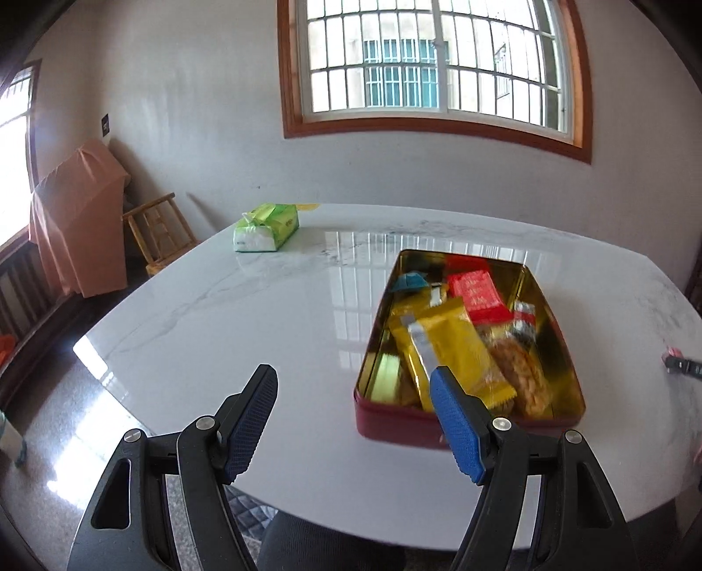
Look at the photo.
> Estimate the camera's range to the point at (507,465). (in millimetres)
52 millimeters
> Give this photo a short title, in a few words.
Tin of packaged snacks on a white table
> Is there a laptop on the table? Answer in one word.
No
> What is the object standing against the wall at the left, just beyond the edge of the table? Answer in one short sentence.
It is a wooden chair.
